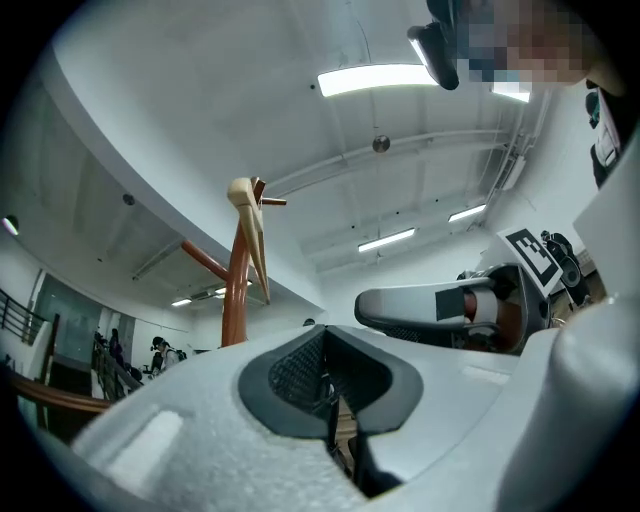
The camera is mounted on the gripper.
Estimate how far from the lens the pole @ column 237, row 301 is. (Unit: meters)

0.18m, roughly.

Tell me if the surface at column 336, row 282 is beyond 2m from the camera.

yes

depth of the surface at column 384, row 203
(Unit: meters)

Estimated at 2.82m.

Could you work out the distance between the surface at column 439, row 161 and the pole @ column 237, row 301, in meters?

Around 3.43m, point to point.

